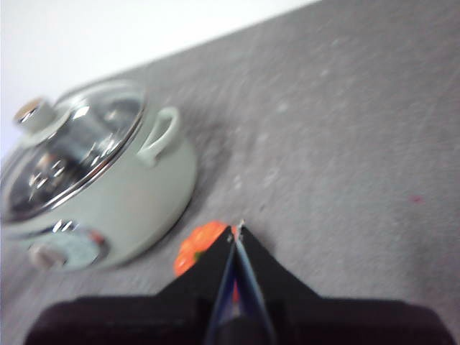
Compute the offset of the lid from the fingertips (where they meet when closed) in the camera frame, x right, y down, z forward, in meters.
[-0.206, -0.070, 0.282]
